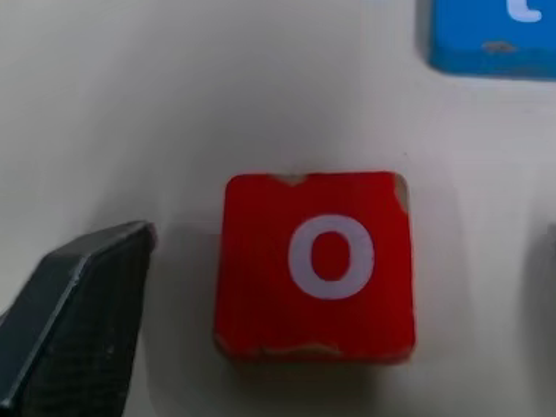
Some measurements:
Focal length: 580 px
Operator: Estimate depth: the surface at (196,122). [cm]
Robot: The camera is 11.6 centimetres from the surface at (196,122).
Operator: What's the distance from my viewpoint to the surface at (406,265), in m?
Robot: Roughly 0.091 metres from the viewpoint.
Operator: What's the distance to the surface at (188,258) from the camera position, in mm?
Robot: 103 millimetres, roughly.
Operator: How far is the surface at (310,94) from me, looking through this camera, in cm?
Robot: Its depth is about 11.7 centimetres.
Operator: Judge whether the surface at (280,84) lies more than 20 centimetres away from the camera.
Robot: no
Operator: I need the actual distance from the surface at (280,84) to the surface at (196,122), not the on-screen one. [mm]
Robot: They're about 19 millimetres apart.
